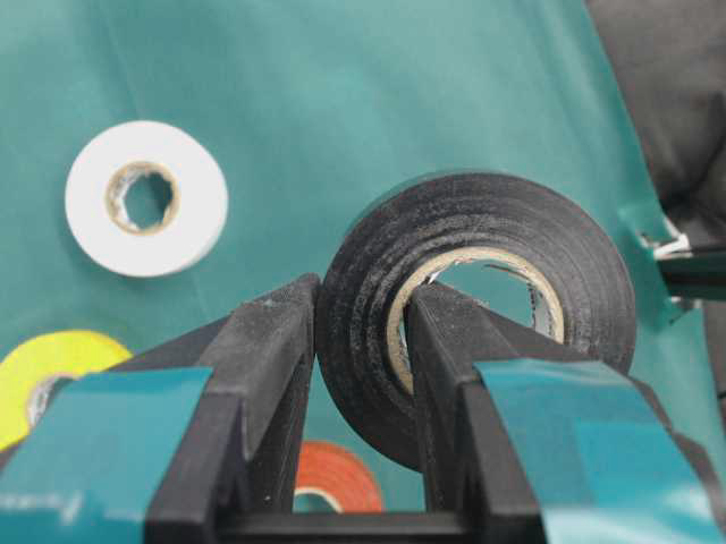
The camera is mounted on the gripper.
Prompt: Of pixel (x=385, y=467) and pixel (x=579, y=257), is the latter farther from the camera? Yes or no?
Response: No

Prompt: Which sits in front relative to the camera, pixel (x=408, y=400) or pixel (x=668, y=409)?
Response: Pixel (x=408, y=400)

Prompt: camera to pixel (x=321, y=457) distance pls
Roughly is fine.
Response: 36 cm

